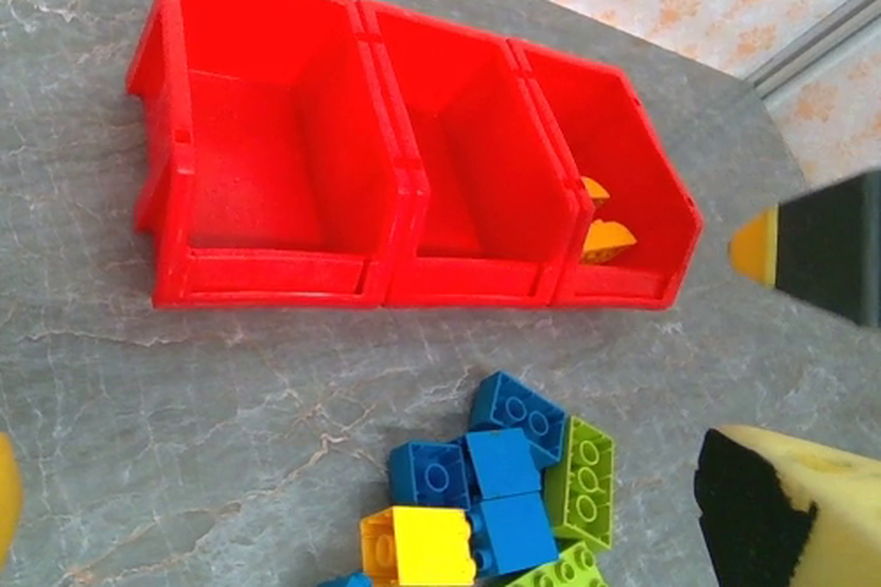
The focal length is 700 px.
### Tell me the distance between the camera and the yellow block @ (413, 545).
29.9 centimetres

### Which side would I find the blue lego @ (506, 404) on relative to my fingers, left or right?
right

### How much should the claw move across and up or down to aim at the lime-green brick @ (582, 480)?
right 12.8 centimetres; down 23.1 centimetres

